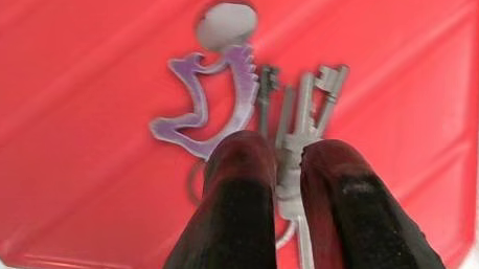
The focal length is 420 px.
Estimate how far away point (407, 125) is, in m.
0.20
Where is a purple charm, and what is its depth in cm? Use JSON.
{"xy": [236, 58], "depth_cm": 20.6}
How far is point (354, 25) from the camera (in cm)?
20.9
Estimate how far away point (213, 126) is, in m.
0.20
